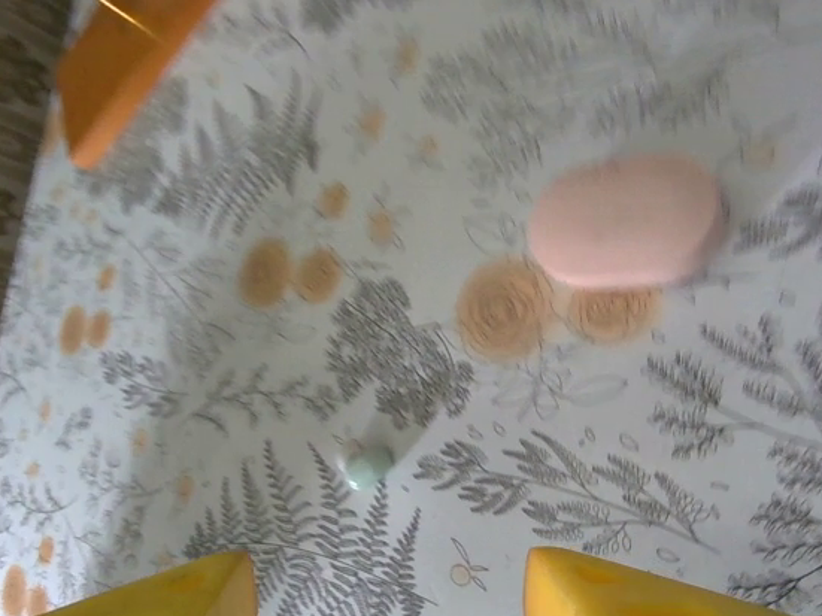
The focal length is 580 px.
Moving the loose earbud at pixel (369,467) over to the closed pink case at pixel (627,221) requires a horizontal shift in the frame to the right.
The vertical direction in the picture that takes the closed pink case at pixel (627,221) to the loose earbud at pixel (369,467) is down.
